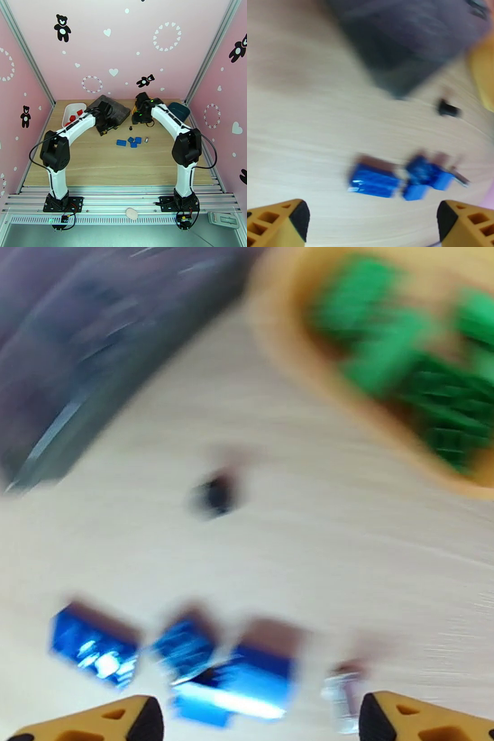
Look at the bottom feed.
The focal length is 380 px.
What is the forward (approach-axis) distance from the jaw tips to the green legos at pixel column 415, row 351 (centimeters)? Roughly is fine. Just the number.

14

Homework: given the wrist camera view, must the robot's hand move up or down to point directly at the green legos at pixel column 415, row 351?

up

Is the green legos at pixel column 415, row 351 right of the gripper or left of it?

right

